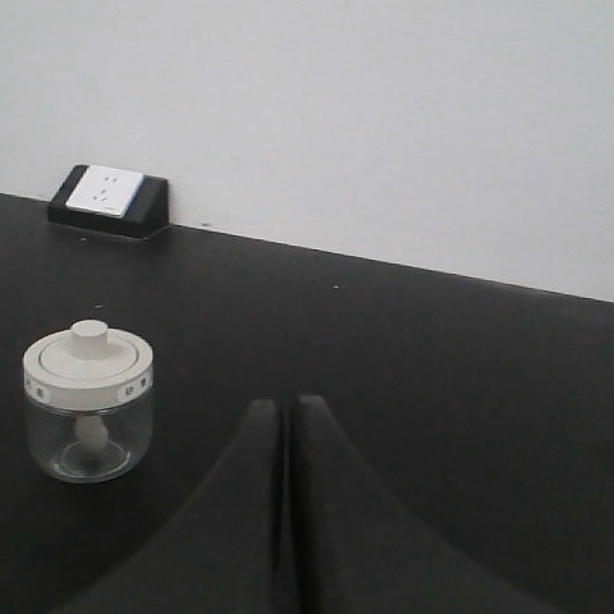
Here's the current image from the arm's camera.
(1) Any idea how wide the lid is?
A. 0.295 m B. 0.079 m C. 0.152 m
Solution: B.
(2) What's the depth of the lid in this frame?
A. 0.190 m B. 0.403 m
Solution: B.
